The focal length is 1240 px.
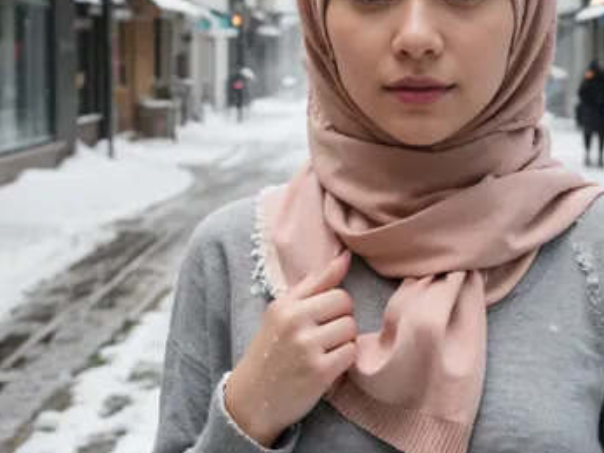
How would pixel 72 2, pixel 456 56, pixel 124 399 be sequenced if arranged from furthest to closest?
1. pixel 72 2
2. pixel 124 399
3. pixel 456 56

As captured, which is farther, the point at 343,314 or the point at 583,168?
the point at 583,168

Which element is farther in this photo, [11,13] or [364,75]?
[11,13]

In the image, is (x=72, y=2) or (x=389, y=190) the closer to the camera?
(x=389, y=190)

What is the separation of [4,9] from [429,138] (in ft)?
64.1

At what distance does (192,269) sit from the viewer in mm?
1919

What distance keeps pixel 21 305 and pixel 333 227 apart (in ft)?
28.5

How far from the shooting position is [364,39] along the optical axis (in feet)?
5.50

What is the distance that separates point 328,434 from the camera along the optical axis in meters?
1.71

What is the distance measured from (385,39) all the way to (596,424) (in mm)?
607

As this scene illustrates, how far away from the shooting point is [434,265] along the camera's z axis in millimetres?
1720

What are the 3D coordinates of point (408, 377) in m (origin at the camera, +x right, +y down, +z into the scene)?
(0.14, 0.20, 1.64)

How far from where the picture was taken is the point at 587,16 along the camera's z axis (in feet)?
107

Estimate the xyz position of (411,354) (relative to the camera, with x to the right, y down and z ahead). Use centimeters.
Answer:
(14, 17, 163)

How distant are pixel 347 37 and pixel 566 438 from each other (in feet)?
2.02

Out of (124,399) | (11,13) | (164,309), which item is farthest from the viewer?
(11,13)

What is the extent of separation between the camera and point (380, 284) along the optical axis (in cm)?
179

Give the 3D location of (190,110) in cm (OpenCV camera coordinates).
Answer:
(-385, -400, 4278)

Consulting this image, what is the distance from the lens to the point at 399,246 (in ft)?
5.71

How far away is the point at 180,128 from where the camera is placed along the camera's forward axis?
39.9m

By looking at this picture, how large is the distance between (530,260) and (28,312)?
8.45m

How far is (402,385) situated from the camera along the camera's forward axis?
1647 millimetres

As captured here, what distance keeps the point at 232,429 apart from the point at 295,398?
0.10m
